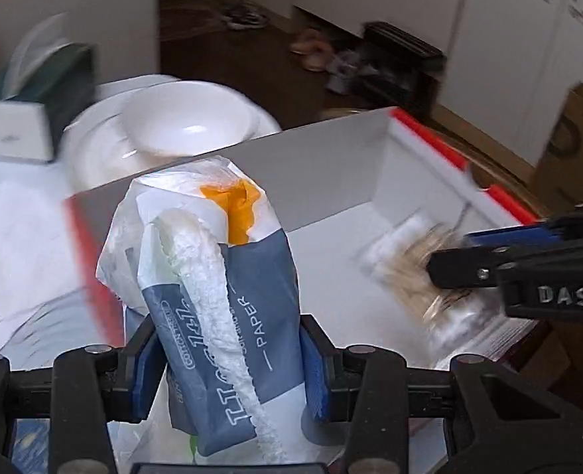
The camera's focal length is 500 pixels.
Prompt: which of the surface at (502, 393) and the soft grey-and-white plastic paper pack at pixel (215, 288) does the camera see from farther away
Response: soft grey-and-white plastic paper pack at pixel (215, 288)

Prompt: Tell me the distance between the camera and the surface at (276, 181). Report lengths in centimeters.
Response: 38.3

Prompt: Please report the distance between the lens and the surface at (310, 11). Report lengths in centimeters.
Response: 241.9

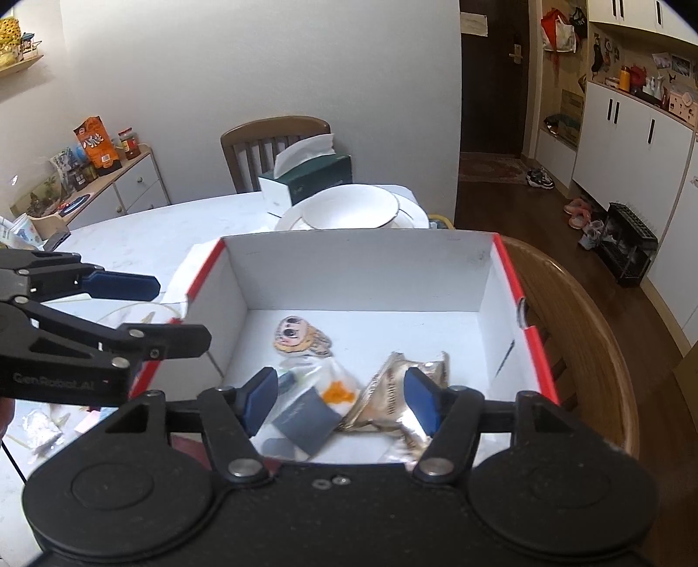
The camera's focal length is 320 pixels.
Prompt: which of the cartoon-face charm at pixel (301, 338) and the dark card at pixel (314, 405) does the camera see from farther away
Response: cartoon-face charm

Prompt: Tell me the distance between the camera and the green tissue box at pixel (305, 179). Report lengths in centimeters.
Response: 49.7

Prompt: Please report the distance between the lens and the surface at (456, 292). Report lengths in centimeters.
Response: 33.2

